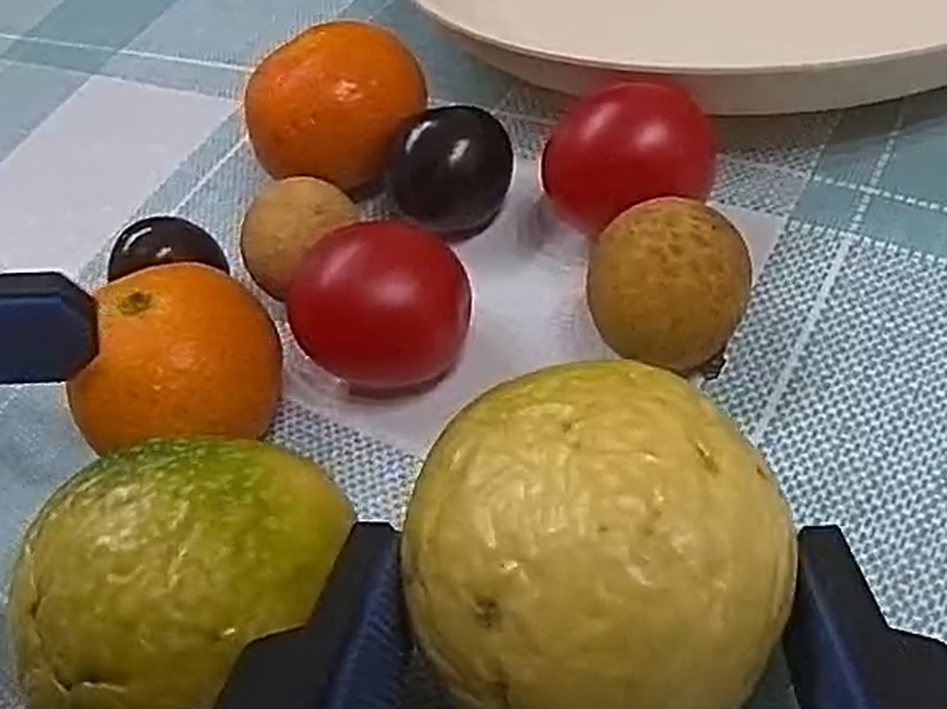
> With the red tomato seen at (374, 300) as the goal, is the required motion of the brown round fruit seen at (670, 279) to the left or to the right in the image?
Left.
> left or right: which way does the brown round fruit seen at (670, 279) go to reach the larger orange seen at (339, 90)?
Left.
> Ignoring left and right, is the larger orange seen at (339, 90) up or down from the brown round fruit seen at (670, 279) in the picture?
Up.
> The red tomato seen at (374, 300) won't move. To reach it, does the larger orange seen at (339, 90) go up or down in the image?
Down.
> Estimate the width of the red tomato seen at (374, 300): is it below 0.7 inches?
No.
